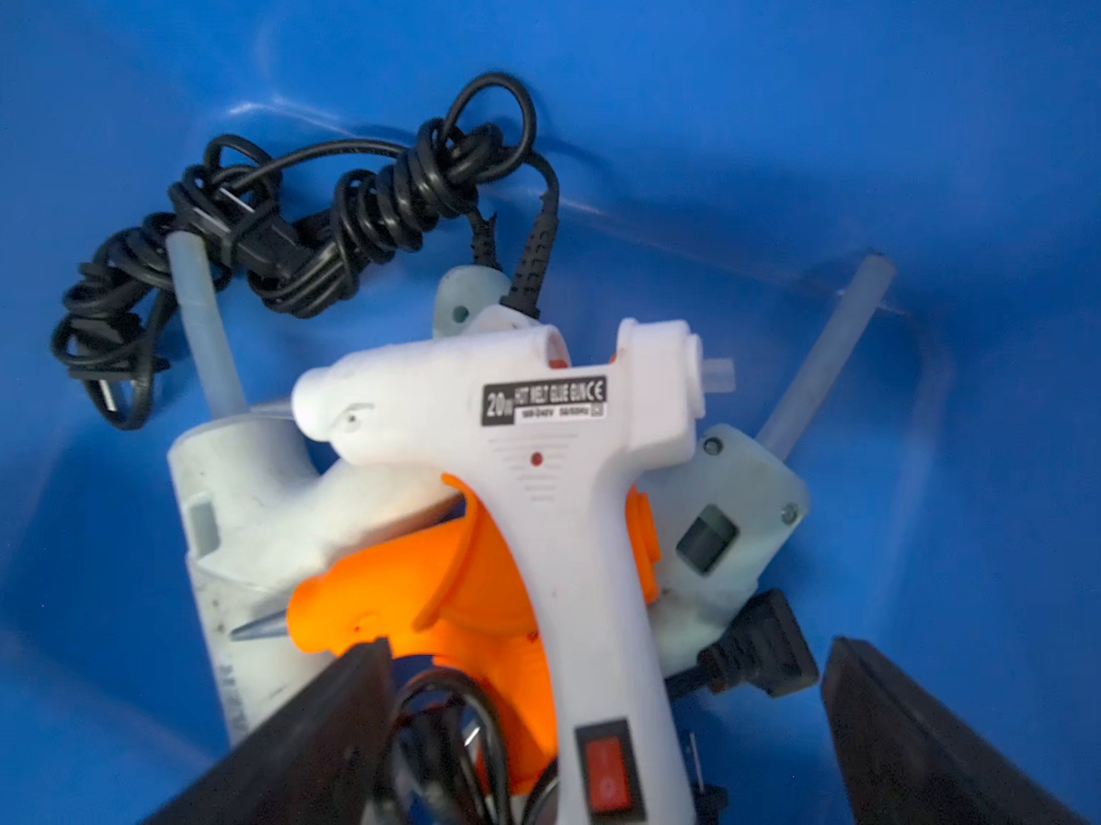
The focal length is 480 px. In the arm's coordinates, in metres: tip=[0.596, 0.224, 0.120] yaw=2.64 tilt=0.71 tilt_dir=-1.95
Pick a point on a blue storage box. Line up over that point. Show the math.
Blue storage box: at (1005, 123)
Where the gripper would land: (614, 676)
Error right in the image ≈ 0.091 m
Error up in the image ≈ 0.111 m
Image right, in the arm's axes = (cos(yaw), sin(yaw)) = (cos(2.64), sin(2.64)) = (-0.877, 0.481)
Image up, in the arm's axes = (-sin(yaw), cos(yaw)) = (-0.481, -0.877)
Move = error right × image right + error up × image up = 0.091 × (-0.877, 0.481) + 0.111 × (-0.481, -0.877) = (-0.133, -0.054) m
Target = tip + move = (0.596, 0.224) + (-0.133, -0.054) = (0.463, 0.170) m
Length of the move = √((-0.133)² + (-0.054)²) = 0.144 m
Lined up before the move (within 0.02 m)? 0.144 ≥ 0.02, so no
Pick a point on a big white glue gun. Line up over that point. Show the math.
Big white glue gun: at (546, 432)
Where the gripper would land: (614, 676)
Error right in the image ≈ -0.013 m
Error up in the image ≈ 0.043 m
Image right, in the arm's axes = (cos(yaw), sin(yaw)) = (cos(2.64), sin(2.64)) = (-0.877, 0.481)
Image up, in the arm's axes = (-sin(yaw), cos(yaw)) = (-0.481, -0.877)
Move = error right × image right + error up × image up = -0.013 × (-0.877, 0.481) + 0.043 × (-0.481, -0.877) = (-0.009, -0.044) m
Target = tip + move = (0.596, 0.224) + (-0.009, -0.044) = (0.587, 0.180) m
Length of the move = √((-0.009)² + (-0.044)²) = 0.045 m
Lined up before the move (within 0.02 m)? 0.045 ≥ 0.02, so no
